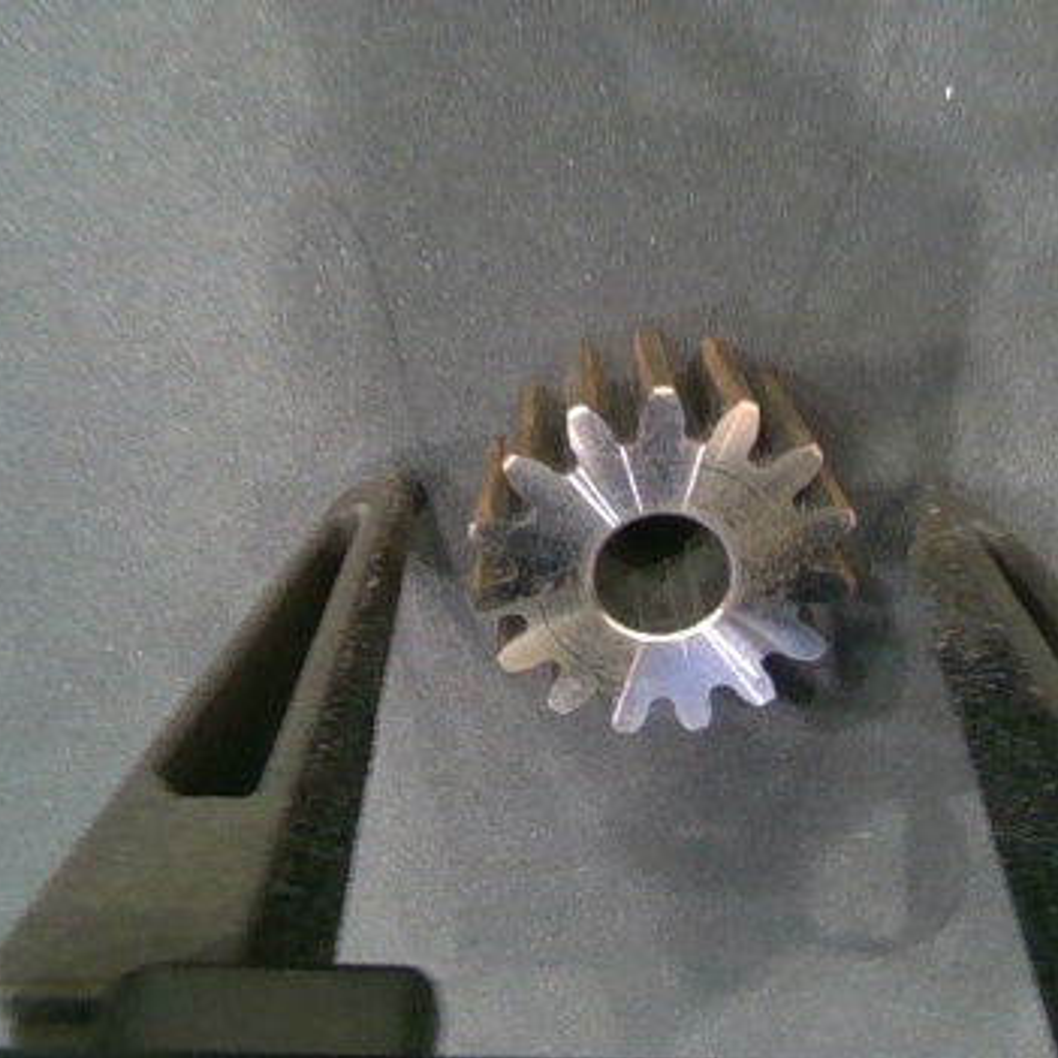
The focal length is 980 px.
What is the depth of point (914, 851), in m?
0.16
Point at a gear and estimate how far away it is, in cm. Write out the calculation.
Location: (601, 556)
Opposite edges: (471, 532), (845, 532)
Apparent size = 845 - 471 = 374 px
Real size ≈ 4.2 cm
Distance = focal length · real size / apparent size = 980 · 4.2 / 374 = 11.0 cm
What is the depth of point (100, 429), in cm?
12.6
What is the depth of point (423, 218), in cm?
11.5
